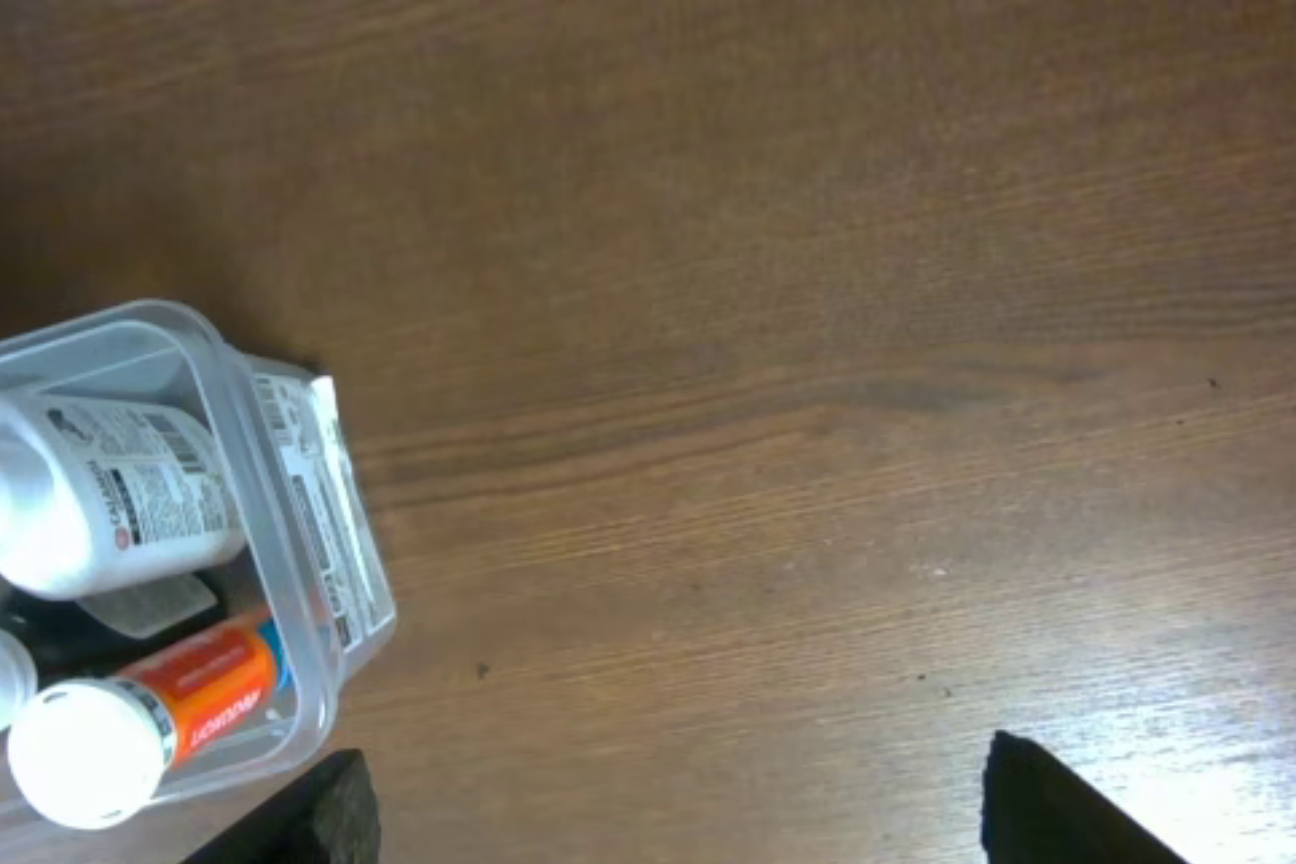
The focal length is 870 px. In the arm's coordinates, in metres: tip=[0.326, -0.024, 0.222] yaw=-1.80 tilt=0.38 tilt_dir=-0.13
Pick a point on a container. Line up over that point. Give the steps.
Container: pixel (291, 497)
Where the gripper would land: (672, 540)
Offset right in the image ~ -0.111 m
Offset up in the image ~ 0.020 m
Image right, in the arm's axes = (cos(yaw), sin(yaw)) = (cos(-1.80), sin(-1.80)) = (-0.227, -0.974)
Image up, in the arm's axes = (-sin(yaw), cos(yaw)) = (0.974, -0.227)
Move = offset right * image right + offset up * image up = -0.111 * (-0.227, -0.974) + 0.020 * (0.974, -0.227) = (0.045, 0.104) m
New position = tip + move = (0.326, -0.024) + (0.045, 0.104) = (0.371, 0.080) m
Length of the move = sqrt(0.045**2 + 0.104**2) = 0.113 m
Lined up to begin with (within 0.02 m)? 0.113 >= 0.02, so no
